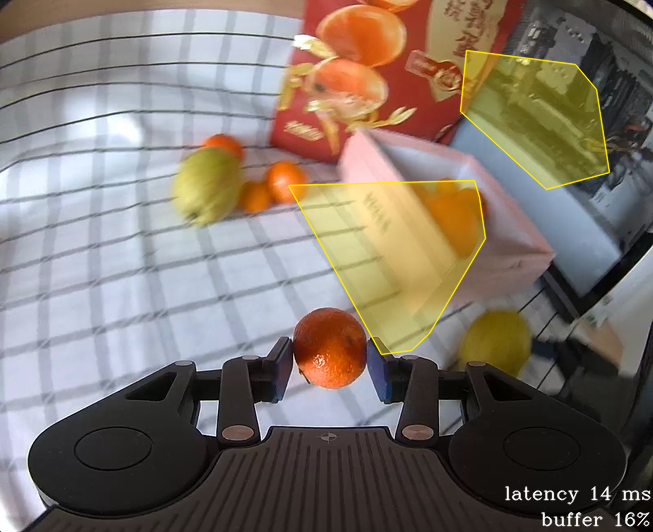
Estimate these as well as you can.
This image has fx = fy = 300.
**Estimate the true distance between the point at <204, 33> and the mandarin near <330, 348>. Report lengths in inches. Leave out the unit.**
13.4

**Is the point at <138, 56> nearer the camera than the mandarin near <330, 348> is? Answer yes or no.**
No

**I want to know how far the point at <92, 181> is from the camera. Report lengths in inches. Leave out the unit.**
8.6

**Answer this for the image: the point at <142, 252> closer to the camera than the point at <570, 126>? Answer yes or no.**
Yes

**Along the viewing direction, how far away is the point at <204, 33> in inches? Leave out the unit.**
9.5

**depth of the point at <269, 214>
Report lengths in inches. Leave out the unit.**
10.8

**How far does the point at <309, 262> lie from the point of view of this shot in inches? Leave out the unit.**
9.9

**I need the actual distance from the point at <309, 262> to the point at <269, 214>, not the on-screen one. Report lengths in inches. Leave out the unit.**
2.5

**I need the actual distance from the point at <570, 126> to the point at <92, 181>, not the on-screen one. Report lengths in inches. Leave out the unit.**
22.9

